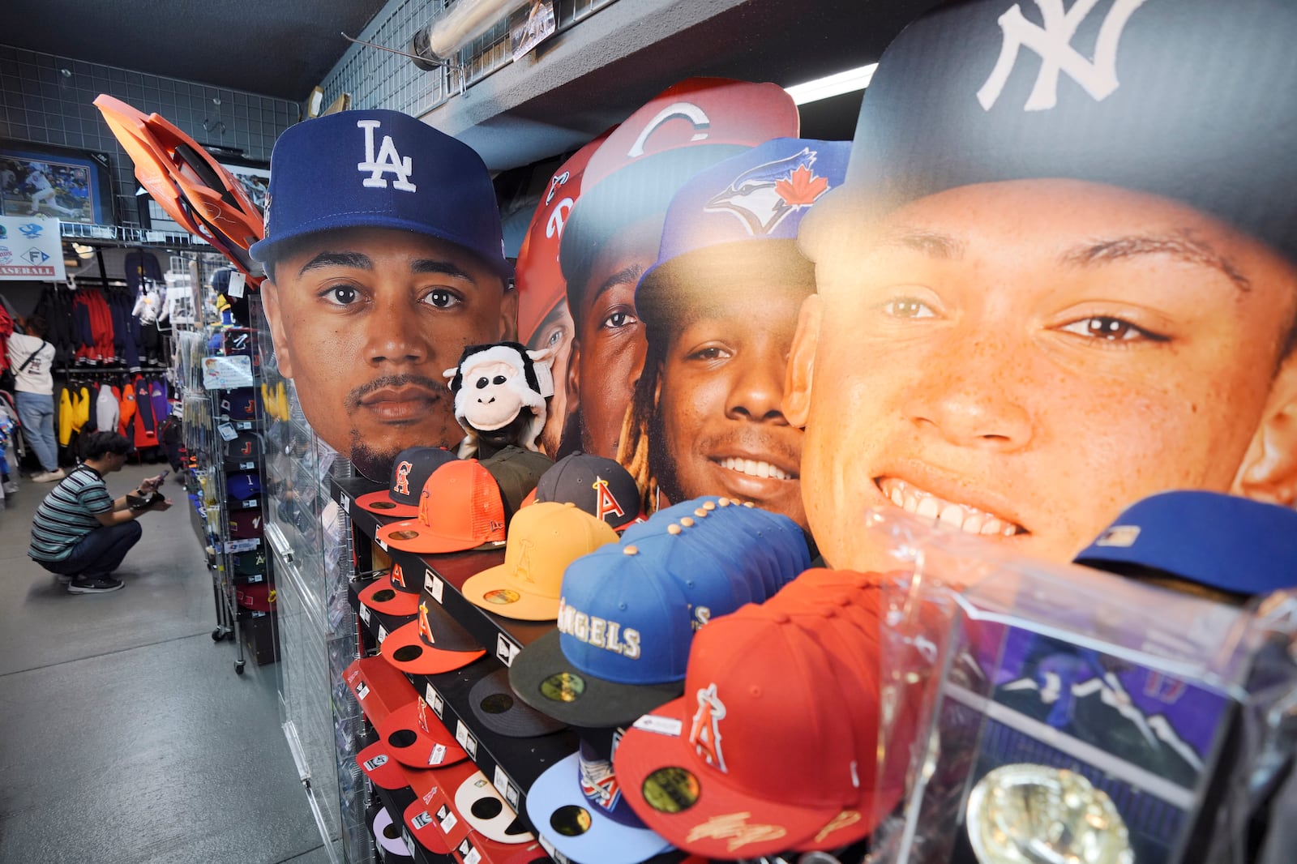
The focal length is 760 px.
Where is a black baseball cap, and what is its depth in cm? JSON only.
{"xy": [592, 488], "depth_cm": 135.2}
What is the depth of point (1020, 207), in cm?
88.9
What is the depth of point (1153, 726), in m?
0.615
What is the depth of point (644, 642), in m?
0.970
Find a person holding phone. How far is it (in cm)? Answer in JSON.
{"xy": [92, 519], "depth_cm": 345.5}
